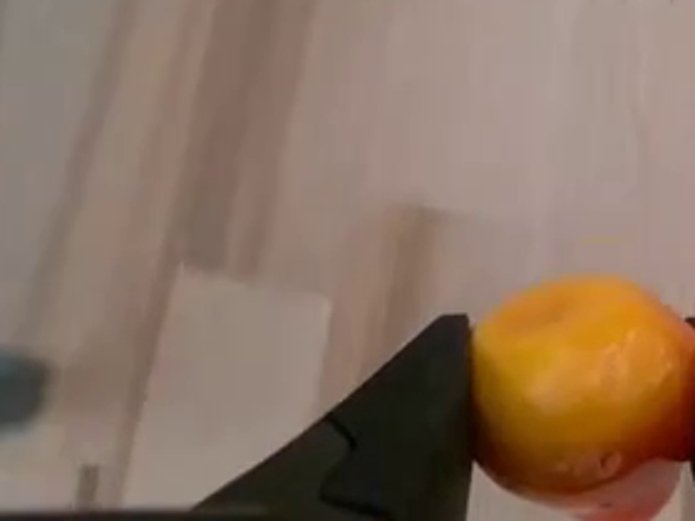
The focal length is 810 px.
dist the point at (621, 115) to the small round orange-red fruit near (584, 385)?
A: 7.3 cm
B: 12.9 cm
B: 12.9 cm
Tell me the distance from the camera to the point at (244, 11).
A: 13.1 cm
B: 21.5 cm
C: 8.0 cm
B: 21.5 cm
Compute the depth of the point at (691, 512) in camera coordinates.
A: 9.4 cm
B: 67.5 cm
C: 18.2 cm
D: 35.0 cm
C: 18.2 cm
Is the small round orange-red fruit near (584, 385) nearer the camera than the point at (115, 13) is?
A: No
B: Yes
B: Yes
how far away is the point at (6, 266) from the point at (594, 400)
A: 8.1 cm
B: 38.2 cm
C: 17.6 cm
C: 17.6 cm
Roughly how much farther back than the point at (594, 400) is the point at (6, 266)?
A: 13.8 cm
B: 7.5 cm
A: 13.8 cm
